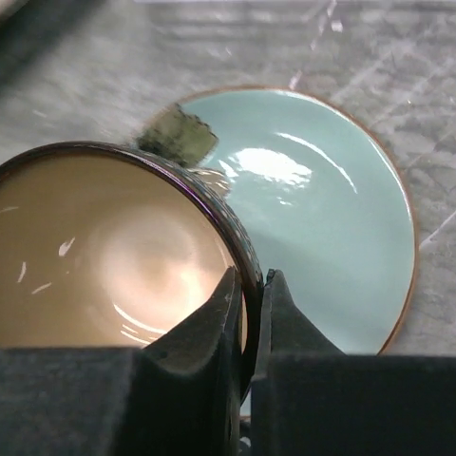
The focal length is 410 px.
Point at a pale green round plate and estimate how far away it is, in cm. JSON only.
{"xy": [319, 203], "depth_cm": 26.1}
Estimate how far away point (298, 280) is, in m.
0.264
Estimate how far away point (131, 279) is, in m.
0.175
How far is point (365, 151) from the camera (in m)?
0.243
